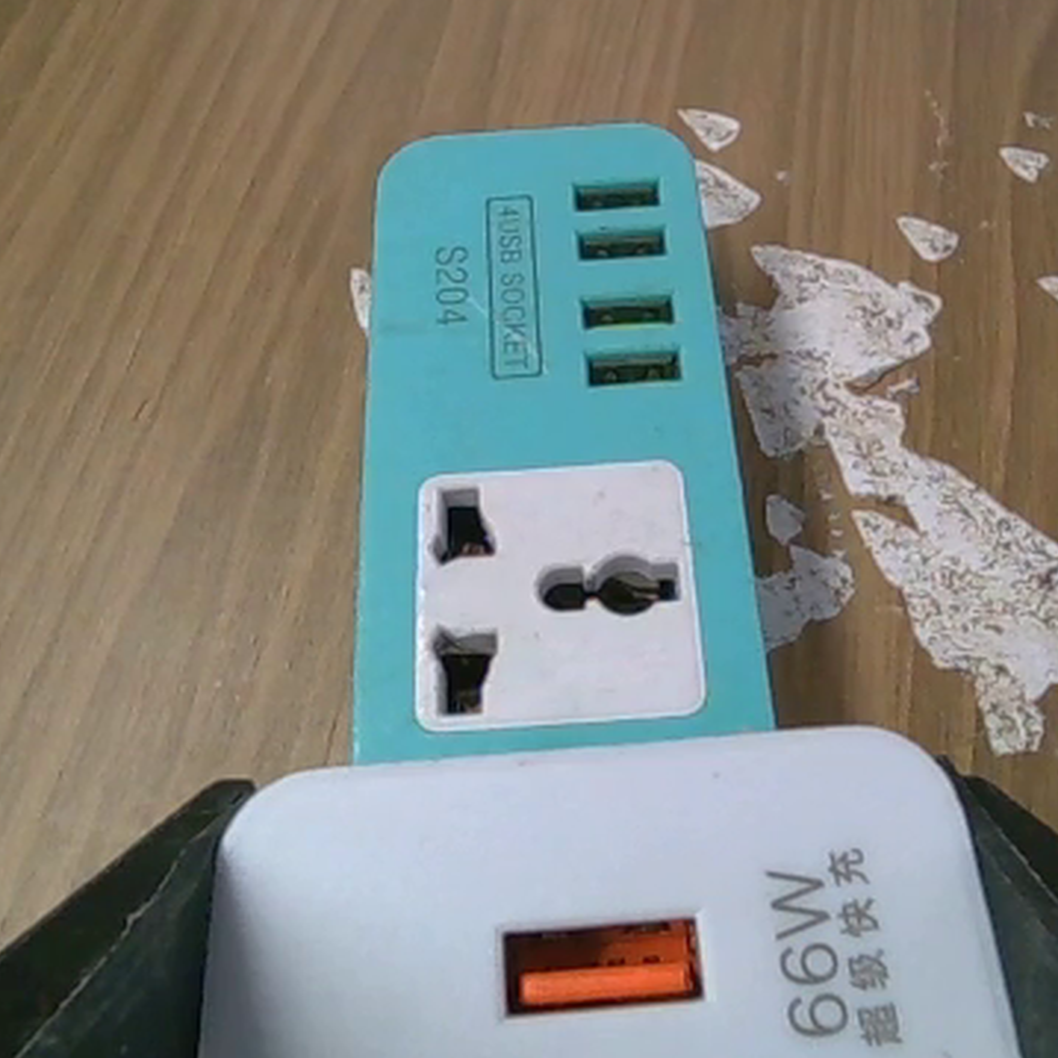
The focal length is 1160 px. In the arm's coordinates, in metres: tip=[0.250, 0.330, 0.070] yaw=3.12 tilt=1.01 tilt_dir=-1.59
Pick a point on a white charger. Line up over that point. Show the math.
White charger: pixel (702, 941)
Spot straight below the gripper: (600, 849)
Gap right in the picture ≈ 0.006 m
Gap up in the picture ≈ -0.011 m
Picture right, in the arm's axes = (cos(yaw), sin(yaw)) = (cos(3.12), sin(3.12)) = (-1.000, 0.022)
Picture up, in the arm's axes = (-sin(yaw), cos(yaw)) = (-0.022, -1.000)
Move = gap right * picture right + gap up * picture up = 0.006 * (-1.000, 0.022) + (-0.011) * (-0.022, -1.000) = (-0.006, 0.011) m
Target = tip + move = (0.250, 0.330) + (-0.006, 0.011) = (0.244, 0.341) m
Distance to move = sqrt((-0.006)^2 + 0.011^2) = 0.013 m
Lined up already (within 0.02 m)? 0.013 < 0.02, so yes
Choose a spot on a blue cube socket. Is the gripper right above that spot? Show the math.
Blue cube socket: pixel (552, 523)
Spot straight below the gripper: (600, 849)
Gap right in the picture ≈ -0.006 m
Gap up in the picture ≈ 0.046 m
Picture right, in the arm's axes = (cos(yaw), sin(yaw)) = (cos(3.12), sin(3.12)) = (-1.000, 0.022)
Picture up, in the arm's axes = (-sin(yaw), cos(yaw)) = (-0.022, -1.000)
Move = gap right * picture right + gap up * picture up = -0.006 * (-1.000, 0.022) + 0.046 * (-0.022, -1.000) = (0.005, -0.046) m
Target = tip + move = (0.250, 0.330) + (0.005, -0.046) = (0.255, 0.284) m
Distance to move = sqrt(0.005^2 + (-0.046)^2) = 0.046 m
Lined up (within 0.02 m)? 0.046 >= 0.02, so no
